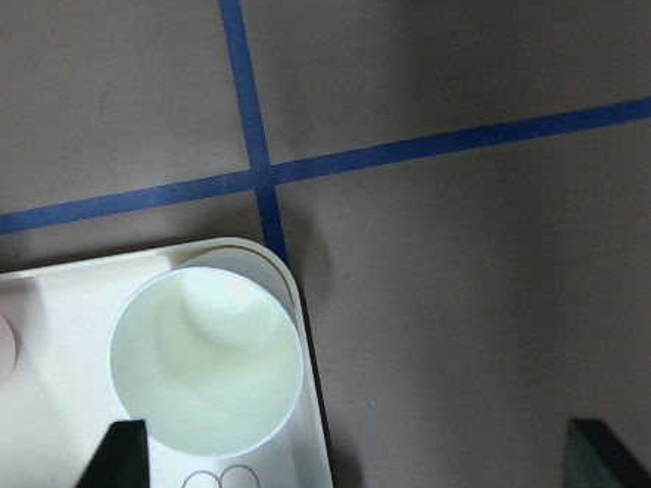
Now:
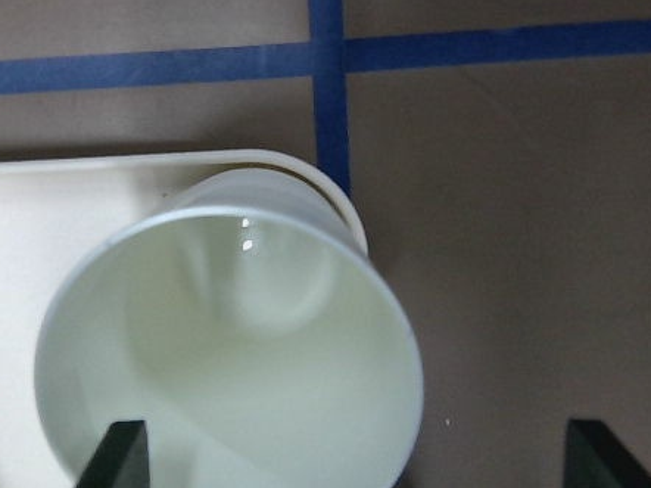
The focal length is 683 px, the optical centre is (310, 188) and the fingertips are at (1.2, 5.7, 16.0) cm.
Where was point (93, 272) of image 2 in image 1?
[130, 314]
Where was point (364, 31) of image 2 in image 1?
[282, 159]
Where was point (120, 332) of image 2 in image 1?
[150, 351]
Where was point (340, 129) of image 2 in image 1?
[276, 219]
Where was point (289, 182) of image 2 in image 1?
[246, 254]
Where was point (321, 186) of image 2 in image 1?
[266, 256]
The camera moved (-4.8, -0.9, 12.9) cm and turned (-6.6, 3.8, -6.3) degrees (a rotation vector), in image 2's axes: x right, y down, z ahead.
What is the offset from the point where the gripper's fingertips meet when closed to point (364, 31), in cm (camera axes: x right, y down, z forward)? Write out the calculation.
Match in image 1: (282, 159)
Lens distortion: small
Without the rotation = (282, 159) rotated by (6.6, -3.8, 6.3) degrees = (244, 74)
Parallax in x = 244 - 364 = -120 px
Pixels from centre = 244 - 310 = -66 px
Depth = (focal length * move right - pixels from centre * move ahead) / parallax = (683 * (-4.8) - (-66) * 12.9) / (-120) = (-3278.4 - (-851.4)) / (-120) = -2427 / (-120) = 20.2 cm
Right of the camera = (x - centre x) * depth / focal length = (364 - 310) * 20.2 / 683 = 1.6 cm
Down from the camera = (y - centre y) * depth / focal length = (31 - 188) * 20.2 / 683 = -4.6 cm
From the fingertips = (right, down, depth) - fingertips = (1.6, -4.6, 20.2) - (1.2, 5.7, 16.0) = (0.4, -10.3, 4.2) cm
Between the fingers? no
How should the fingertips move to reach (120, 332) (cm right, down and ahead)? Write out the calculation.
Match in image 1: (150, 351)
Lens distortion: small
Without the rotation = (150, 351) rotated by (6.6, -3.8, 6.3) degrees = (92, 251)
Parallax in y = 251 - 332 = -81 px
Pixels from centre = 251 - 188 = 63 px
Depth = (focal length * move down - pixels from centre * move ahead) / parallax = (683 * (-0.9) - 63 * 12.9) / (-81) = (-614.7 - 812.7) / (-81) = -1427.4 / (-81) = 17.6 cm
Right of the camera = (x - centre x) * depth / focal length = (120 - 310) * 17.6 / 683 = -4.9 cm
Down from the camera = (y - centre y) * depth / focal length = (332 - 188) * 17.6 / 683 = 3.7 cm
From the fingertips = (right, down, depth) - fingertips = (-4.9, 3.7, 17.6) - (1.2, 5.7, 16.0) = (-6.1, -2.0, 1.6) cm
Between the fingers? no
